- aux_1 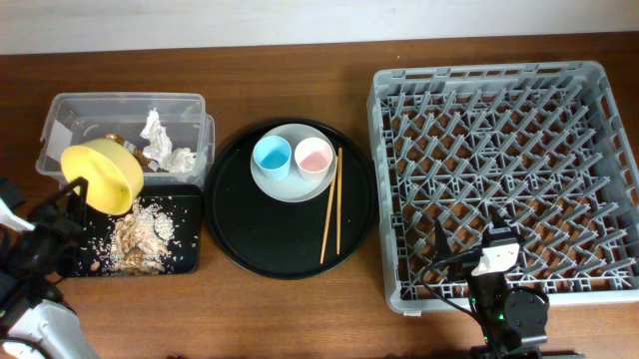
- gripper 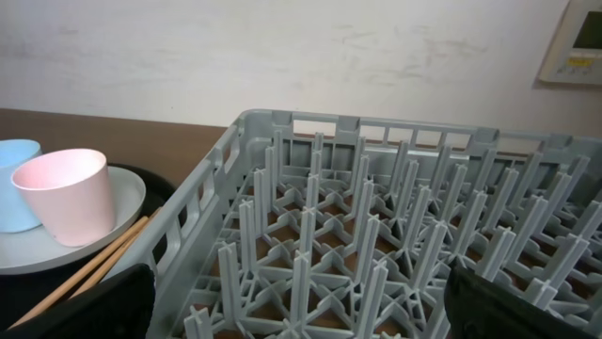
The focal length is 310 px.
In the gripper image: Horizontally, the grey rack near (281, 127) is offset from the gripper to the left.
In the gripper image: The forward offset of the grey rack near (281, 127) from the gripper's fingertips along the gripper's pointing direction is 35.0 cm.
